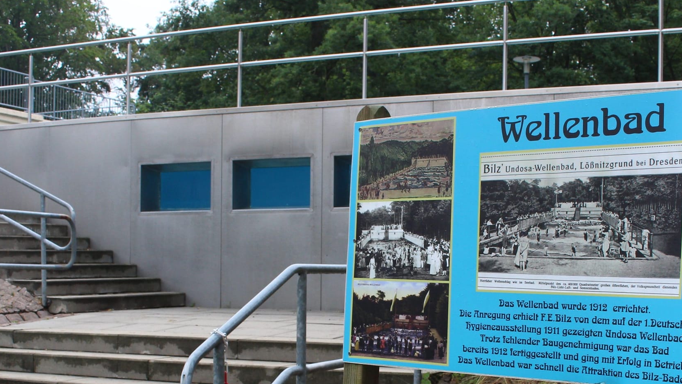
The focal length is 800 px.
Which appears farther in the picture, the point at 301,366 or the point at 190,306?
the point at 190,306

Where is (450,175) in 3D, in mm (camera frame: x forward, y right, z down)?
(3736, 511, -78)

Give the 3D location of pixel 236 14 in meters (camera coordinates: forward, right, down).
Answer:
(27.00, -3.50, -5.98)

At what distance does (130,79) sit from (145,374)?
20.8 ft

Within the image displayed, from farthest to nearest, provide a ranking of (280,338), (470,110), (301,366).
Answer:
(280,338) > (301,366) > (470,110)

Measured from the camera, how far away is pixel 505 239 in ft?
11.5

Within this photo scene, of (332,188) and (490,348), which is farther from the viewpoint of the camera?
(332,188)

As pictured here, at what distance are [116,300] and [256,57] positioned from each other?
609 inches

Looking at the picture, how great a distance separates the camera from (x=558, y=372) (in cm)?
328

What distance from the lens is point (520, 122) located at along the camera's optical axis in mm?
3522

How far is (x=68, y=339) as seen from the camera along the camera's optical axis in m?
7.76

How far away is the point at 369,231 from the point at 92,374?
4298 mm

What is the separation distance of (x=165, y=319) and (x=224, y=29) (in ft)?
13.4

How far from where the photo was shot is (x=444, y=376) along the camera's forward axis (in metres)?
5.98

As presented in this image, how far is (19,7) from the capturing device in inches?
1801

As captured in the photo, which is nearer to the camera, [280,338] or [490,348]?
[490,348]

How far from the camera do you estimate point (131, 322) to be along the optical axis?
341 inches

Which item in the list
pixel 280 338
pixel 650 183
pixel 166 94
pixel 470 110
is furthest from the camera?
pixel 166 94

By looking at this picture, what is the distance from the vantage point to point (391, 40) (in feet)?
74.1

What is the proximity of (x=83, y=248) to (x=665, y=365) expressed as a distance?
9895mm

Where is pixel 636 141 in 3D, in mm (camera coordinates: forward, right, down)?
(3166, 1172, -199)

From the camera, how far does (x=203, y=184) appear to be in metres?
11.0

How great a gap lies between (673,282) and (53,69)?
45.9m
